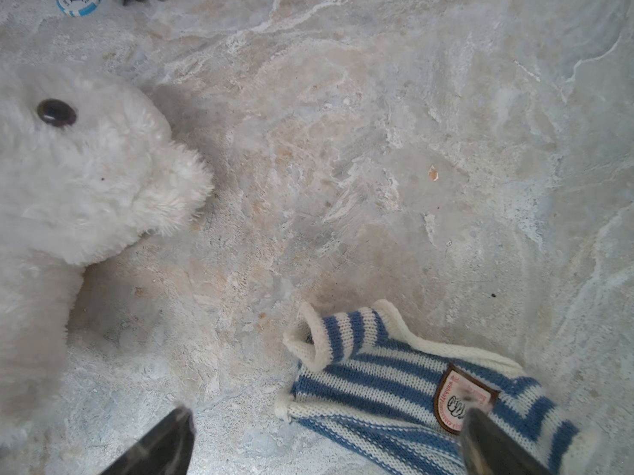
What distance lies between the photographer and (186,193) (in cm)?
20.7

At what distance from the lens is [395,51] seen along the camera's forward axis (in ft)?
0.887

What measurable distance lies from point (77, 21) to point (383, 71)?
28.8cm

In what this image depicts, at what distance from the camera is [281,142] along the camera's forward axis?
0.812 ft

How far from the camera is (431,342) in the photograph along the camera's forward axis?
0.184m

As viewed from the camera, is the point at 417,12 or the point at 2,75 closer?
the point at 2,75

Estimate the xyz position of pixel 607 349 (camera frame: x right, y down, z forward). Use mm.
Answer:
(204, 74, 195)

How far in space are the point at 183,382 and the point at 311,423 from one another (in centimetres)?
9.3

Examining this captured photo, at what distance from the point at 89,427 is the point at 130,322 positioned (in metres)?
0.068

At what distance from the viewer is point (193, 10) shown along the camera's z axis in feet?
0.950

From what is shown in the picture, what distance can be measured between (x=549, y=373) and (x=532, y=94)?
8.35 inches

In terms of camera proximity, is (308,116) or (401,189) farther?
(308,116)

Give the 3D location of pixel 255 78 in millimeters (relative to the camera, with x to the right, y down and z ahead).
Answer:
(-54, -130, 266)

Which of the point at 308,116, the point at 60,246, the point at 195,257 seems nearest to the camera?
the point at 60,246

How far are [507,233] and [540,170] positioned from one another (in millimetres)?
59

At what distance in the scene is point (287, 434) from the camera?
0.612 ft

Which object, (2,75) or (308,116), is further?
(308,116)

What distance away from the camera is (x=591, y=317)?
0.201m

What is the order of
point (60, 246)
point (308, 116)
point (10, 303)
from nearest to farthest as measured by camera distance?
1. point (10, 303)
2. point (60, 246)
3. point (308, 116)

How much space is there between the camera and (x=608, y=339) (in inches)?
7.74

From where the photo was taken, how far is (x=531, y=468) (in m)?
0.064

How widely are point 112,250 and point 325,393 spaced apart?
0.172 m

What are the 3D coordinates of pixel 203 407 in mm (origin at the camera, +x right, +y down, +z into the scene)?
(-78, 110, 191)
